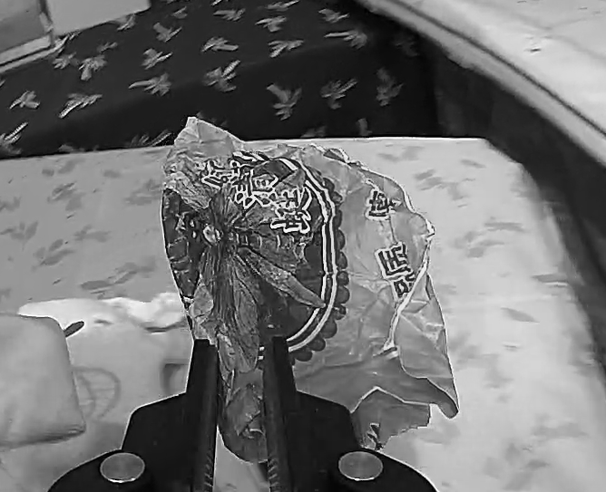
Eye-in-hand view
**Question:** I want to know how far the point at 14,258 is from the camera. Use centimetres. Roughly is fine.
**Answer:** 37

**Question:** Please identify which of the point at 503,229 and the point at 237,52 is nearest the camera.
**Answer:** point at 503,229

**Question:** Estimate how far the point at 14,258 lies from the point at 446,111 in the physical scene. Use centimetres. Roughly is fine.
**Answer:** 64

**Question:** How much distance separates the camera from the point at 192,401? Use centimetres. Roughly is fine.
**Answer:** 10

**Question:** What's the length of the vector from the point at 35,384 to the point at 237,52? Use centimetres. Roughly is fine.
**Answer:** 60

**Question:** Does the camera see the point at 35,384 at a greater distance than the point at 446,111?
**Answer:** No.

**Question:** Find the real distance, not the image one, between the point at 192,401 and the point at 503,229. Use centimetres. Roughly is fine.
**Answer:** 31

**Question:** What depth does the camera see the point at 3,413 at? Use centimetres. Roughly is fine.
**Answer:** 13

